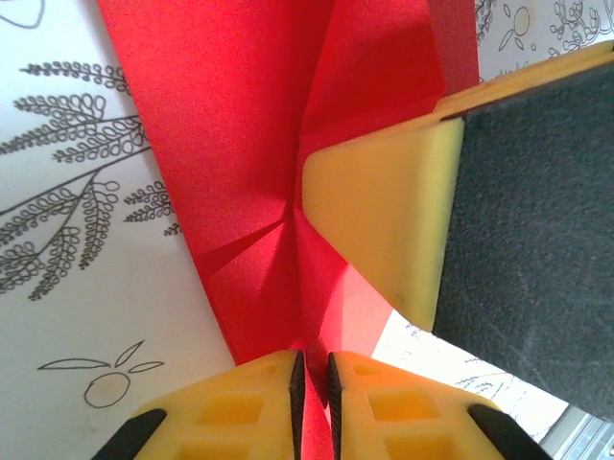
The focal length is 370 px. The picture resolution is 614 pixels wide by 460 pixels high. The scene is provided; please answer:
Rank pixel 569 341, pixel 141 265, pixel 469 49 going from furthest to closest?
pixel 469 49
pixel 141 265
pixel 569 341

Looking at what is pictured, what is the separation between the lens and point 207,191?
79 mm

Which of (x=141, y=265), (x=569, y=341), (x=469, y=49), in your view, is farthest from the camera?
(x=469, y=49)

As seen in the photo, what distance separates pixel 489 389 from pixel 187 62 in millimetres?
185

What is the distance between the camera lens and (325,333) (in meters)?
0.100

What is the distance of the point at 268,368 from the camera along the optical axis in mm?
79

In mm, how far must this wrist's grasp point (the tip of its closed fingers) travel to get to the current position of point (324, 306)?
15

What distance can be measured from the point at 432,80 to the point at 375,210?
3.3 centimetres

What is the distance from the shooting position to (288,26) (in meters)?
0.080

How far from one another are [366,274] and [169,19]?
0.195ft

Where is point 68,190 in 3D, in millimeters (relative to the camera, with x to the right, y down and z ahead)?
(-43, -7, 66)

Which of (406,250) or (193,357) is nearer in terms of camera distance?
(406,250)

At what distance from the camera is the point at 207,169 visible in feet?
0.255

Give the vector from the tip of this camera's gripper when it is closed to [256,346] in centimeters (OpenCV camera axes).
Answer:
(-1.5, -0.5, 0.0)

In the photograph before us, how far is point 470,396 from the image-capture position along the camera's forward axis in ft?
0.217

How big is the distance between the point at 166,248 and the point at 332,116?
4.6 cm

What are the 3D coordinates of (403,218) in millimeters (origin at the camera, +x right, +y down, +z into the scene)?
(15, -2, 60)

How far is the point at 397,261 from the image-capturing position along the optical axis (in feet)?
0.207

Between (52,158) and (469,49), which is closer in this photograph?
(52,158)

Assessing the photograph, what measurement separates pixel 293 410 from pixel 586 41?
17.8cm

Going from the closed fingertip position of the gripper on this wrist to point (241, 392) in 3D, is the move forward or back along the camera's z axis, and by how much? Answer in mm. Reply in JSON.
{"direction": "back", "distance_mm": 24}

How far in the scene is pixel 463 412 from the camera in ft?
0.198

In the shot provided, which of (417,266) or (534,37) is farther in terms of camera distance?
(534,37)

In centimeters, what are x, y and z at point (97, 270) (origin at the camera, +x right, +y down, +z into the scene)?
(-4.1, 0.8, 7.2)

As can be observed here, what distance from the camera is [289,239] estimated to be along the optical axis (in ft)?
0.302

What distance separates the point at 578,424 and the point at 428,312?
0.974 feet

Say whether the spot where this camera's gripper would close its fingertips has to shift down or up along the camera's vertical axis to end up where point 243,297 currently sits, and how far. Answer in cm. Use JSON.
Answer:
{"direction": "up", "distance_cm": 1.8}
